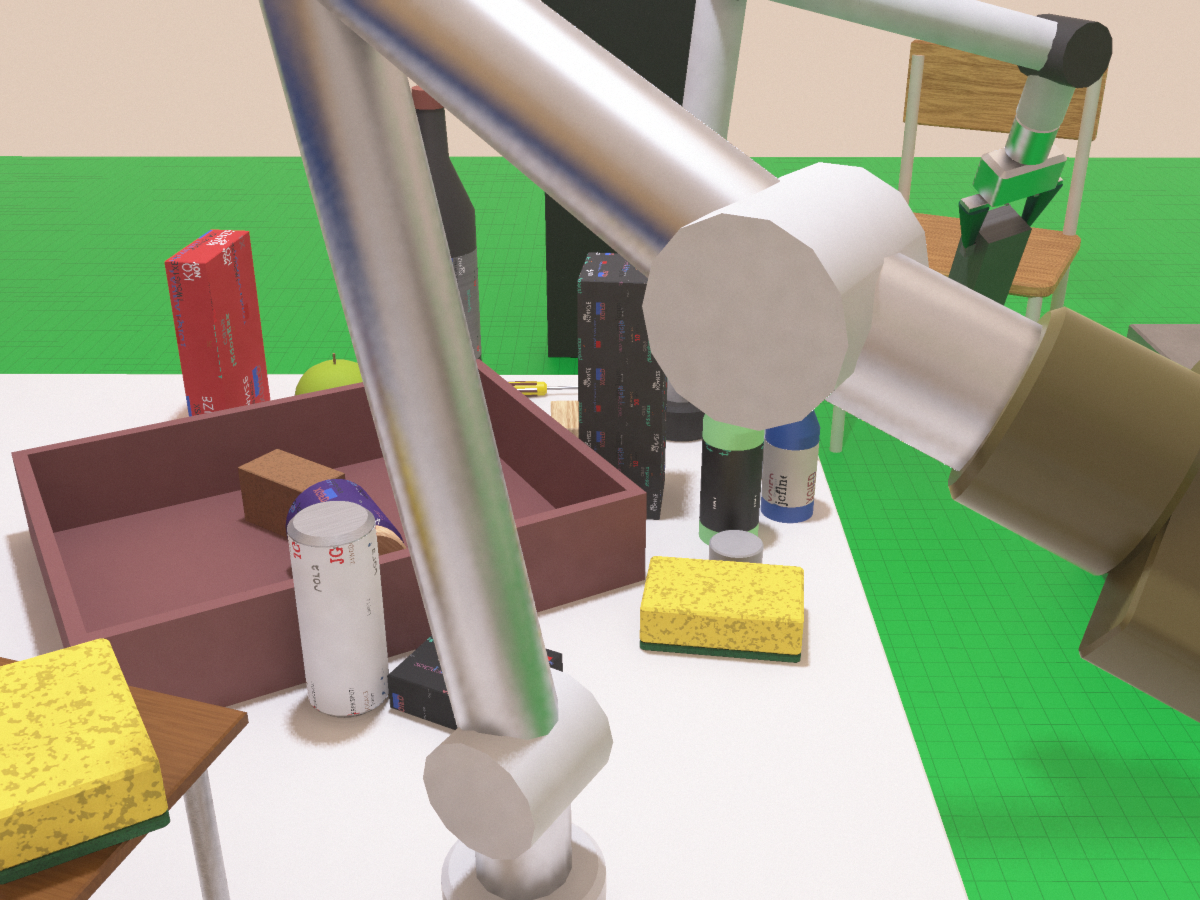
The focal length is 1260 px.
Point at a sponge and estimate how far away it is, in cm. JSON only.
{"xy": [723, 609], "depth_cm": 85.5}
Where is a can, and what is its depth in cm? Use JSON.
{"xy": [339, 607], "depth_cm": 76.5}
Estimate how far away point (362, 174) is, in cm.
49.8
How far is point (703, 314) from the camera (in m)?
0.36
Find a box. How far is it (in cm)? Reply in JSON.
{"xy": [218, 322], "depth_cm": 112.3}
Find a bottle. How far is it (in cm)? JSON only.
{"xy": [790, 470], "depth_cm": 101.2}
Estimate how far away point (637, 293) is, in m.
0.95
